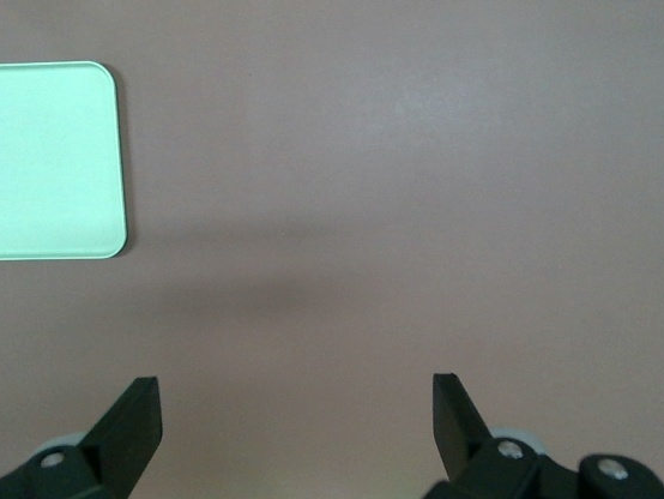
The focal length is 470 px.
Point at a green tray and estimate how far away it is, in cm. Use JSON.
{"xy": [30, 132], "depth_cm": 62.7}
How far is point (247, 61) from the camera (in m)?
0.607
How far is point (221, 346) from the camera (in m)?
0.654
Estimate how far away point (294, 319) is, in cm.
64.5
